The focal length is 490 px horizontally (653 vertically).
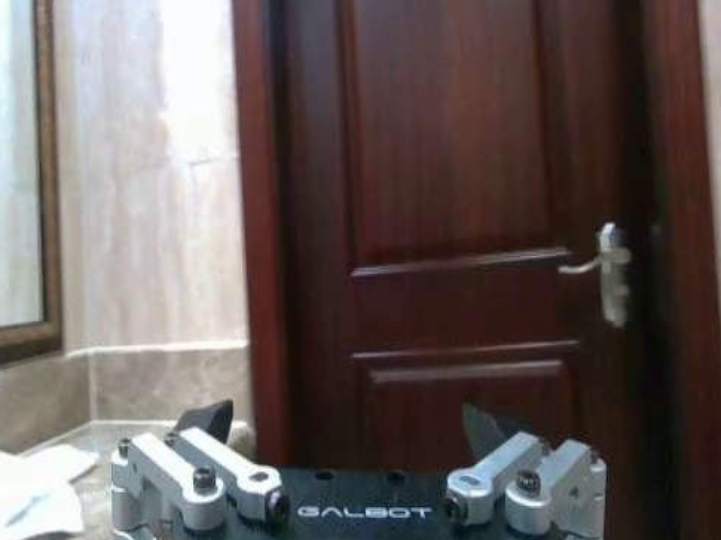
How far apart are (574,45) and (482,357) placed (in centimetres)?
49.4

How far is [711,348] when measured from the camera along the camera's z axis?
2.719 ft

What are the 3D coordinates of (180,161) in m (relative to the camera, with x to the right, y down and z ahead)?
(-0.384, -0.173, 1.003)

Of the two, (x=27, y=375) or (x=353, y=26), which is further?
(x=353, y=26)

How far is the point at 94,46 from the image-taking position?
1036 millimetres

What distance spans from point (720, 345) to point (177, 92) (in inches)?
41.60

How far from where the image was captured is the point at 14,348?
0.814 meters

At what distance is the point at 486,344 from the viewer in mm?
1004

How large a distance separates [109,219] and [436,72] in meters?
0.743

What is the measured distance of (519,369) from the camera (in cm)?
99.3

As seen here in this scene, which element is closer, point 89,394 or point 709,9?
point 709,9

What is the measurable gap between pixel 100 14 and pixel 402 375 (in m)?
0.898

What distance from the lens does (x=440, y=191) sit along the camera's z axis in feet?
3.325

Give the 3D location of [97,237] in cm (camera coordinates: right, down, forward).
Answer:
(-58.2, -5.4, 102.8)

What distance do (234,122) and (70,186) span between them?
385 mm

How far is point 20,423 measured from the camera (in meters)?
0.829

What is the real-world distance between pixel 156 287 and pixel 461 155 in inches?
26.50

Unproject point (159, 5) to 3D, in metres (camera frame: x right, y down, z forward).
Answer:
(-0.438, -0.433, 1.015)

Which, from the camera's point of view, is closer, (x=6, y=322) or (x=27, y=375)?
(x=27, y=375)

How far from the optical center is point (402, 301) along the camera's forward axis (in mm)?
1026

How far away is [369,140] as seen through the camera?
1.034 meters
